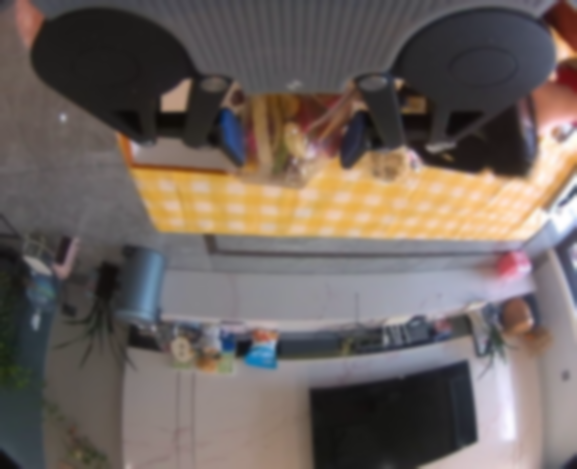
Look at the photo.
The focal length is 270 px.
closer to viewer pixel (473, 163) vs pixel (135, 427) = Pixel (473, 163).
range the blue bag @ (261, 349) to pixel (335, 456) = 0.8 m.
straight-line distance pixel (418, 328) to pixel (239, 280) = 1.3 m.
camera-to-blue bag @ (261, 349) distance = 1.5 m.
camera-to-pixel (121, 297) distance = 1.2 m.
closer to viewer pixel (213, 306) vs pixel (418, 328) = Pixel (213, 306).
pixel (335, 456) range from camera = 1.1 m.
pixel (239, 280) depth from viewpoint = 1.6 m.
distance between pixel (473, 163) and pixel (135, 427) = 2.0 m.
